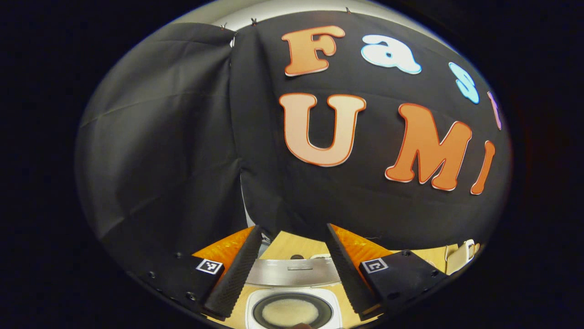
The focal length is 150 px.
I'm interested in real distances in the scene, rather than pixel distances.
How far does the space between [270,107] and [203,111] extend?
312mm

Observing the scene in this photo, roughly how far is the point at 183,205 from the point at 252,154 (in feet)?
1.504

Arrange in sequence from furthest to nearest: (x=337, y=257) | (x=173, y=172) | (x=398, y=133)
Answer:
(x=173, y=172), (x=398, y=133), (x=337, y=257)

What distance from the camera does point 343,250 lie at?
9.0 centimetres

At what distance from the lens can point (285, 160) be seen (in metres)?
0.681

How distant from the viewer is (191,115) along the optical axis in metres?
0.464

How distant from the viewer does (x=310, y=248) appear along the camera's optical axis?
56.6cm

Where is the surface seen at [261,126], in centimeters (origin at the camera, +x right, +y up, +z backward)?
(-14.8, 22.1, -67.8)

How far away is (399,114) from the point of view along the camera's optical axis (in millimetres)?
353

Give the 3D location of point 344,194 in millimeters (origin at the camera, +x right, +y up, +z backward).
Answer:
(219, -131, -567)

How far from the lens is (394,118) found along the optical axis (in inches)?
14.49

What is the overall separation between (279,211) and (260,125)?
581mm

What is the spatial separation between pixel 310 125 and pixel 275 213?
644 millimetres

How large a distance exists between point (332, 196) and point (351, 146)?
0.258 m

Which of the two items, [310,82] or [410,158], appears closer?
[410,158]

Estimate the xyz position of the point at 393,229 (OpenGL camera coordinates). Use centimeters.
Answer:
(46.6, -32.7, -49.0)

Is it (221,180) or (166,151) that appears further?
(221,180)

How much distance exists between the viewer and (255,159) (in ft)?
2.493

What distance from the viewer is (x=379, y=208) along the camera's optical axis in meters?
0.501

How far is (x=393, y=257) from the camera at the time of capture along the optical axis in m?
0.060

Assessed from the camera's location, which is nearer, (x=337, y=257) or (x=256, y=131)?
(x=337, y=257)

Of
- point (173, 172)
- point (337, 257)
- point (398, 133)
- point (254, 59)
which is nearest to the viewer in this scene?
point (337, 257)

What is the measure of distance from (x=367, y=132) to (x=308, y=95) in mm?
269
